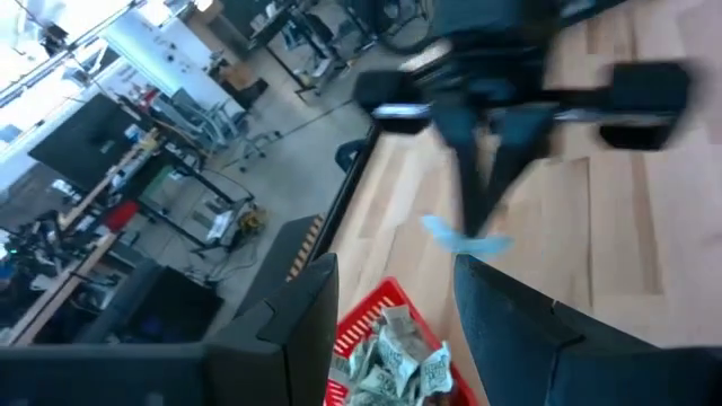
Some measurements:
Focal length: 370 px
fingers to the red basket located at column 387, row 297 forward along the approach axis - 21.0 cm.
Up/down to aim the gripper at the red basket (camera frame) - Down.
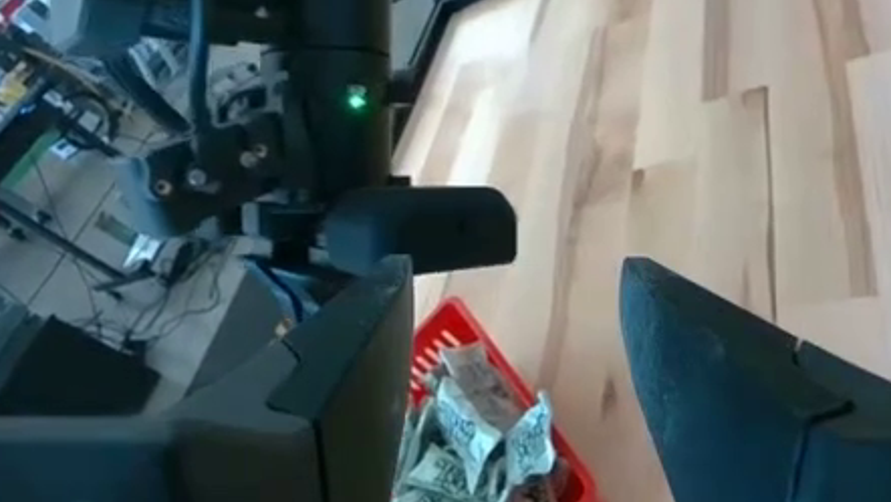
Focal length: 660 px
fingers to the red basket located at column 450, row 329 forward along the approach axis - 22.7 cm.
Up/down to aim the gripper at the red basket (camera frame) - Down.
